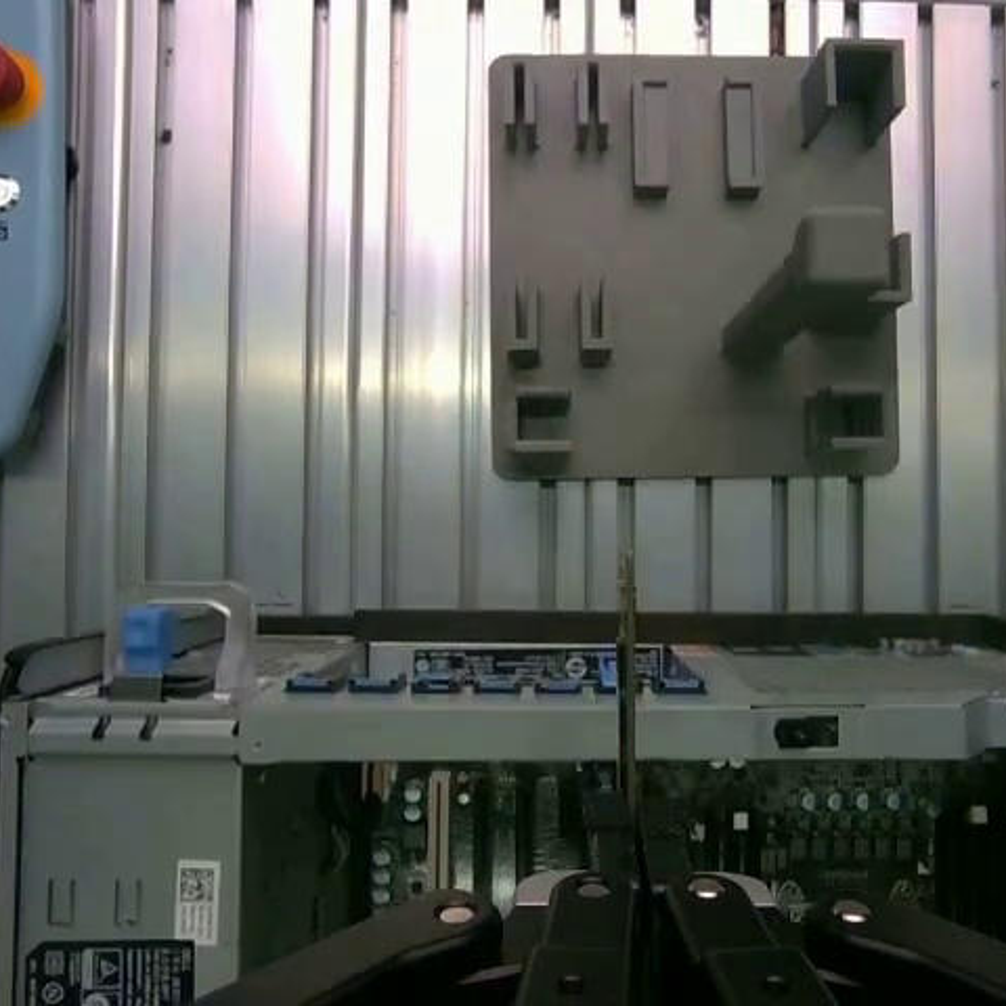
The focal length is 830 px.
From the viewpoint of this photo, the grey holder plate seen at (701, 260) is 42.2 centimeters away.
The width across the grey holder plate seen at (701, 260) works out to 20.2 centimeters.
